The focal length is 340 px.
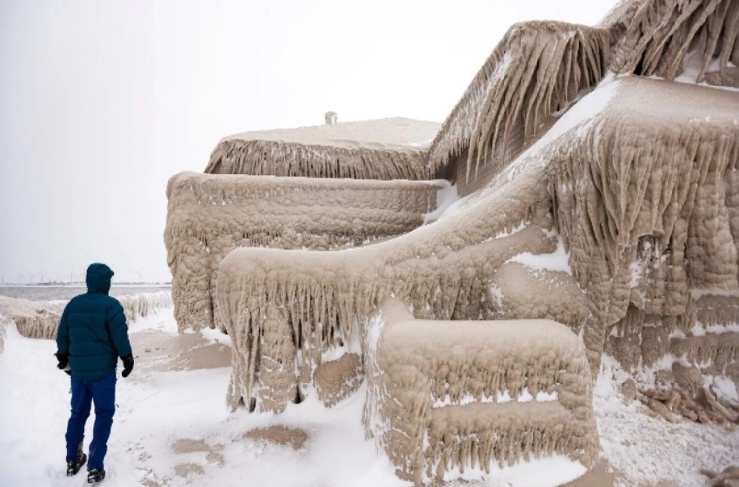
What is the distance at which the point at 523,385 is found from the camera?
2.42 metres

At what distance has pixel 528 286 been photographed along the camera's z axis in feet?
10.2

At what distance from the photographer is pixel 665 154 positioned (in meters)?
2.76

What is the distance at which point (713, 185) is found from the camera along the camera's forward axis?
285 cm

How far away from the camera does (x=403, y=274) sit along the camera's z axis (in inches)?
125

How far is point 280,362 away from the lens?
3.19 m

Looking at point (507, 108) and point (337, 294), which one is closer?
point (337, 294)

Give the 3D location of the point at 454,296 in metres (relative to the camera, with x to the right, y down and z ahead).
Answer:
(0.81, 0.50, 3.25)

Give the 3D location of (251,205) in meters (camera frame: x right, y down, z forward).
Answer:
(-1.99, -0.64, 5.74)

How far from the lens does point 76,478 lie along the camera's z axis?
7.99ft

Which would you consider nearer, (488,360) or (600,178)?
(488,360)

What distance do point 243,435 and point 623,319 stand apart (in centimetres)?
384

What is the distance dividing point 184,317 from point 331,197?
315 centimetres

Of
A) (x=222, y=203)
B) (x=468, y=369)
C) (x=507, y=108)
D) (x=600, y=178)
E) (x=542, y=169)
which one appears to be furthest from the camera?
(x=222, y=203)

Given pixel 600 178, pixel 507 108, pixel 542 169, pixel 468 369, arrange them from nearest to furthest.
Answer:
1. pixel 468 369
2. pixel 600 178
3. pixel 542 169
4. pixel 507 108

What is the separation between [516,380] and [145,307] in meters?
10.0

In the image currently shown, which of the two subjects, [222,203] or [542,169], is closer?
[542,169]

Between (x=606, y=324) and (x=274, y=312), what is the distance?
3.09 metres

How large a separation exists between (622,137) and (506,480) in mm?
2732

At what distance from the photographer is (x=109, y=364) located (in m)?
2.58

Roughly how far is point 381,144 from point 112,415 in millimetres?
6173

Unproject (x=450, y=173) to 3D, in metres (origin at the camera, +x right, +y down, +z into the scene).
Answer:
(1.67, -1.44, 7.02)

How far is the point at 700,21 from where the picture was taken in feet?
10.7
